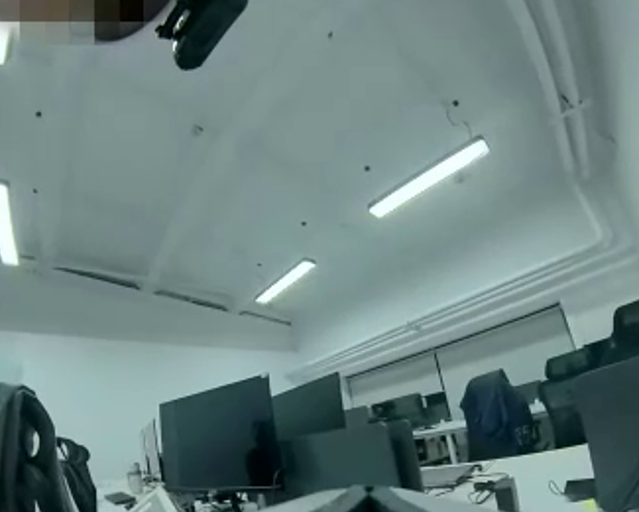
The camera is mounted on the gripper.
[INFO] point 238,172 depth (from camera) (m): 3.03
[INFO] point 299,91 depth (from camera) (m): 2.42
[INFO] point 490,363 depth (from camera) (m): 2.98
